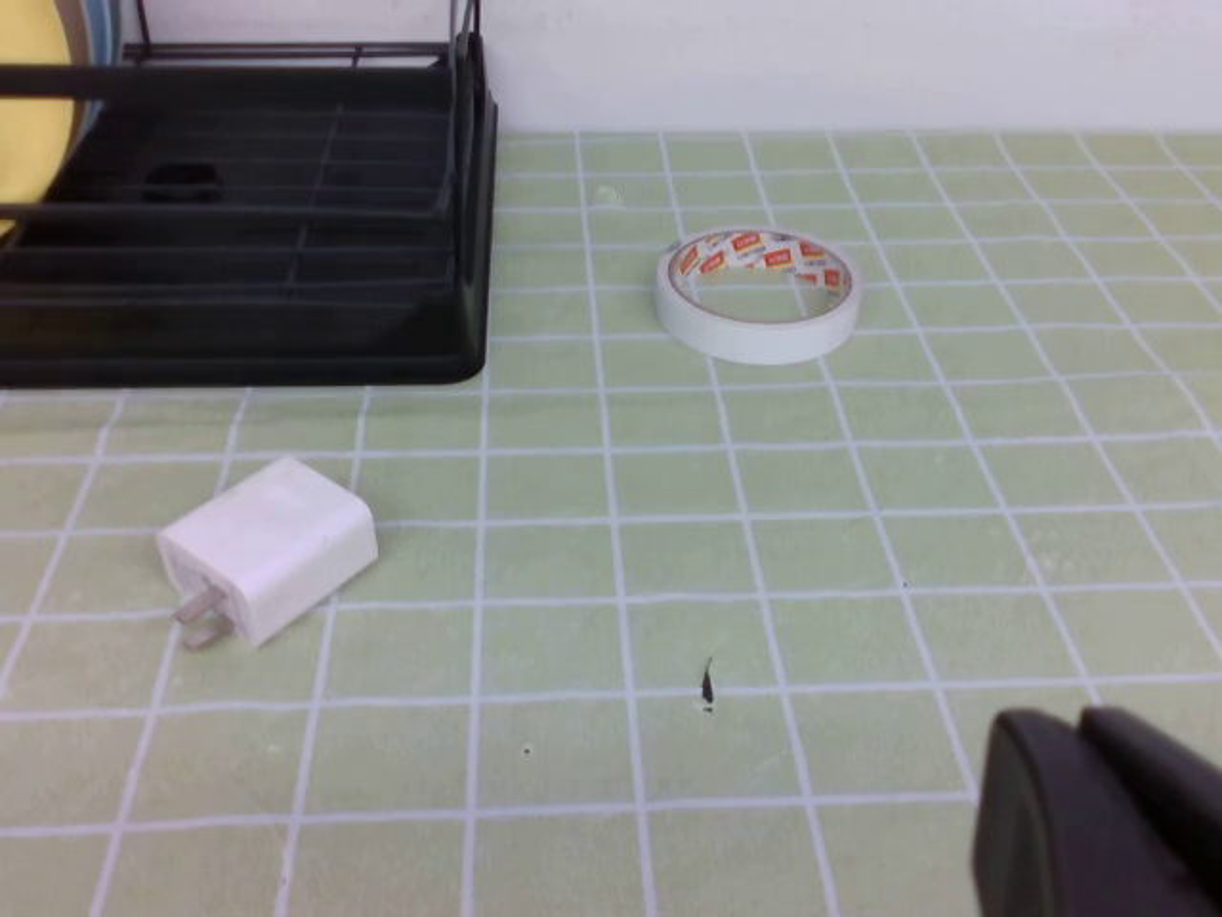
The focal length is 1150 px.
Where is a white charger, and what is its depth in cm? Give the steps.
Pixel: (287, 535)
Opposite edges: (183, 604), (357, 497)
Size in pixels = √((357 − 183)² + (604 − 497)²) = 204 px
True size ≈ 6.3 cm
Distance = focal length × true size ÷ size in pixels = 1150 × 6.3 ÷ 204 = 35.5 cm
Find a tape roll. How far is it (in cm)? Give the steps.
Pixel: (711, 333)
Opposite edges: (655, 292), (859, 301)
Size in pixels = √((859 − 655)² + (301 − 292)²) = 204 px
True size ≈ 9.0 cm
Distance = focal length × true size ÷ size in pixels = 1150 × 9.0 ÷ 204 = 50.7 cm
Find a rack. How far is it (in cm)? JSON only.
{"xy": [270, 211], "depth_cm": 46.7}
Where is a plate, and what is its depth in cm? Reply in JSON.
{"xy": [35, 125], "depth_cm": 47.6}
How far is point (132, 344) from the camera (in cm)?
45.9
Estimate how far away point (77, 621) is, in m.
0.376
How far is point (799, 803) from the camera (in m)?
0.339
